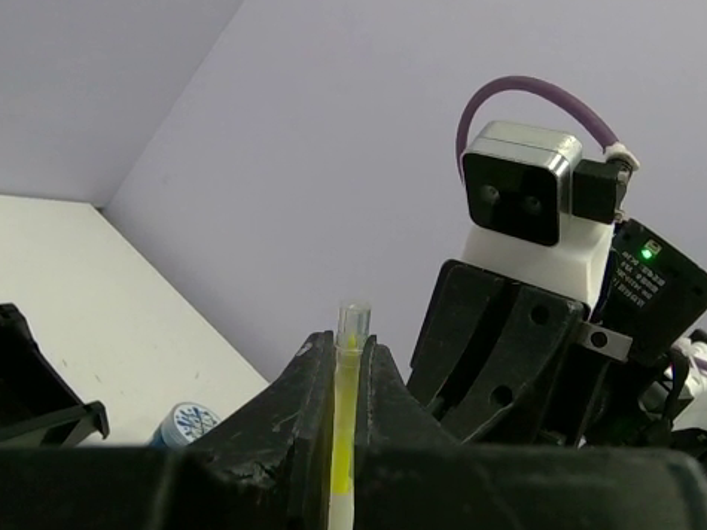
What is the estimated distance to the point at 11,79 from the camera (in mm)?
699

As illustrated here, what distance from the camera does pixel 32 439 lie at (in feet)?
1.42

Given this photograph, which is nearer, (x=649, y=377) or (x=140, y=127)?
(x=649, y=377)

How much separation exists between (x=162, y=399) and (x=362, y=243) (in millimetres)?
349

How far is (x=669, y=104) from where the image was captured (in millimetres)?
713

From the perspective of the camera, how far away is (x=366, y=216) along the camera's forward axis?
84.9cm

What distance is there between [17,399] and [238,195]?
466 millimetres

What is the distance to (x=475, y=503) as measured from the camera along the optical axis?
31 millimetres

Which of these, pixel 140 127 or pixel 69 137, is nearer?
pixel 69 137

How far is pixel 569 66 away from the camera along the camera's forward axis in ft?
2.47

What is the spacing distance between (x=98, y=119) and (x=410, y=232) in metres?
0.47

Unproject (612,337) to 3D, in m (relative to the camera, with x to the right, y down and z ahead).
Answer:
(0.096, 0.027, 0.211)

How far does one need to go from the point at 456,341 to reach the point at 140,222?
85.8 cm

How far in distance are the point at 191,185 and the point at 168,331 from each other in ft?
0.85

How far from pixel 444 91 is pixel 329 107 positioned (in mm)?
169

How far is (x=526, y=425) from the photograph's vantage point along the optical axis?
0.21m

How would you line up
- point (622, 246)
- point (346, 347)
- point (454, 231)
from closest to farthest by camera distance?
point (346, 347) < point (622, 246) < point (454, 231)

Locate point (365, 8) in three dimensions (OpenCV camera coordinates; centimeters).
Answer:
(1.8, -36.4, 84.1)

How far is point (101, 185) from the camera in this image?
0.95 metres

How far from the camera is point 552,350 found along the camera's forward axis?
200 mm

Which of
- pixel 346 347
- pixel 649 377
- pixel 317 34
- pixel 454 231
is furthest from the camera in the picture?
pixel 317 34

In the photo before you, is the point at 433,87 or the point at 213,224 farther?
the point at 213,224

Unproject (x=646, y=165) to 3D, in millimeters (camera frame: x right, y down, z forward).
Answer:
(368, -124, 724)
